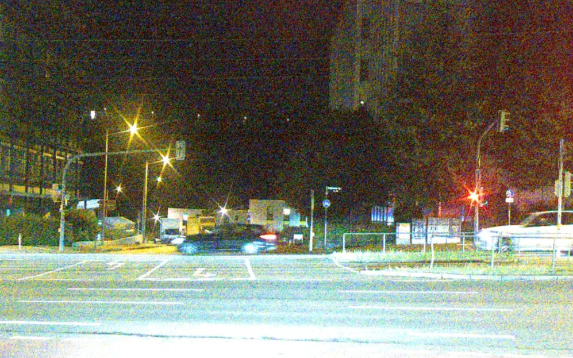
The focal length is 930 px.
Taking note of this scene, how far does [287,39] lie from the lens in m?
27.7

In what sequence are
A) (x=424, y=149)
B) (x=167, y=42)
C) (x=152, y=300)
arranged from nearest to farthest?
1. (x=152, y=300)
2. (x=167, y=42)
3. (x=424, y=149)

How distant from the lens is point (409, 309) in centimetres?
1652

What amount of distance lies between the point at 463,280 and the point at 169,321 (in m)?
10.6

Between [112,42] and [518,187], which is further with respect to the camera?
[518,187]

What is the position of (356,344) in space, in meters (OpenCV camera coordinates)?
(0.91, 2.04, 11.94)

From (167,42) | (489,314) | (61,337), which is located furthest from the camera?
(167,42)

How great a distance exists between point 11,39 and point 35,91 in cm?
628

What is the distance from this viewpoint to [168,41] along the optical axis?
91.7 ft

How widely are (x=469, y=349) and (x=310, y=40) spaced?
673 inches

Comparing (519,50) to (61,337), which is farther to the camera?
(519,50)

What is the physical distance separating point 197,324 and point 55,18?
62.8 metres

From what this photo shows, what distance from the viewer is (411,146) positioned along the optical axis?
54311mm

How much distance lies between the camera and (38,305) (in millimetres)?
16347

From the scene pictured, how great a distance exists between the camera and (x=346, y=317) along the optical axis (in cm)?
1510

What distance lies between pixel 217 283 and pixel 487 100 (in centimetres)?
3626

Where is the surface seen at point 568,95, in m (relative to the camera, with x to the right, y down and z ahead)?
(15.98, -4.53, 52.44)

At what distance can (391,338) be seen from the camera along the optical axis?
12.6m

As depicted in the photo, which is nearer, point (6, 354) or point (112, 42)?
point (6, 354)

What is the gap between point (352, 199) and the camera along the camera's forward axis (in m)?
58.9

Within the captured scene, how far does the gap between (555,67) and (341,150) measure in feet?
45.1

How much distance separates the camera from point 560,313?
16230mm

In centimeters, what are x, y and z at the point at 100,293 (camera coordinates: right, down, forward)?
(-390, 228, 1941)
